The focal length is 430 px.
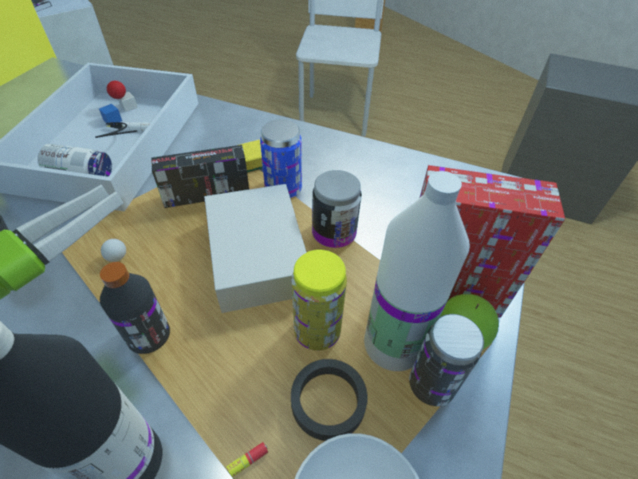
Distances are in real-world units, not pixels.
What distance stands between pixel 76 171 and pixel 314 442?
64.8 cm

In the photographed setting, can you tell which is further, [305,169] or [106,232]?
[305,169]

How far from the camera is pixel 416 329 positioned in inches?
20.16

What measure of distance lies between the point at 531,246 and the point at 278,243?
35.5 centimetres

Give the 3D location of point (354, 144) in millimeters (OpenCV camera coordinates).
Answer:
(79, -210, 951)

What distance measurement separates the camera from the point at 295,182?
80.0 cm

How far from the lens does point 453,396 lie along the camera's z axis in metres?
0.550

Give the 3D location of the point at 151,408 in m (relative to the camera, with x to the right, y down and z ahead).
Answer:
(-0.220, 0.222, 0.562)

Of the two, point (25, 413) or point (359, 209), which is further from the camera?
point (359, 209)

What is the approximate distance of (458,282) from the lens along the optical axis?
0.617 m

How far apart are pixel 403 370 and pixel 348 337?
0.296 ft

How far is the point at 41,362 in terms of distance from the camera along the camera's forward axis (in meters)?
0.318

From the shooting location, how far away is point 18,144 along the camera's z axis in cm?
84.4

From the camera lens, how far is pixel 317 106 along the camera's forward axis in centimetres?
278.8

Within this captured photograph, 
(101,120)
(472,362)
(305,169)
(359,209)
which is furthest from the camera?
(101,120)

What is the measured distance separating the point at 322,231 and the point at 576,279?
164.9 cm

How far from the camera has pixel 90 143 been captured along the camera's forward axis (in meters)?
0.926
